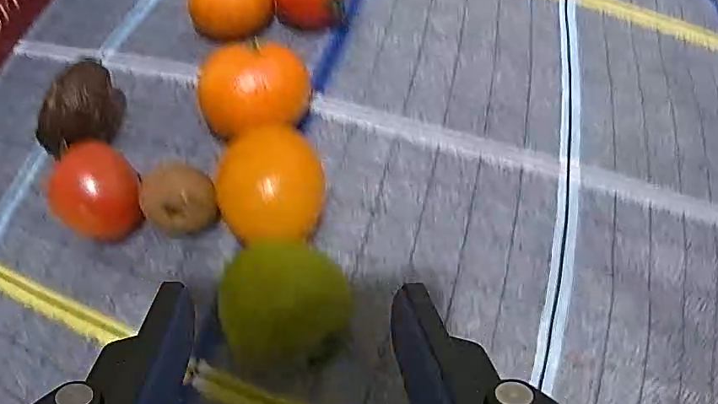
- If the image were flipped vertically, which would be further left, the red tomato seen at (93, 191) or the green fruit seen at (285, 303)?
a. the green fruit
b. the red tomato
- b.
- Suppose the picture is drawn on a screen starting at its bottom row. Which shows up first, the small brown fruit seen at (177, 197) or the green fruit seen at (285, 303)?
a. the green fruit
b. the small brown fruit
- a.
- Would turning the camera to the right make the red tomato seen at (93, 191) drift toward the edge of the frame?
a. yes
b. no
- a.
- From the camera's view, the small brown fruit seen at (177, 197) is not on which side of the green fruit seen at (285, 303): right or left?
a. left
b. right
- b.
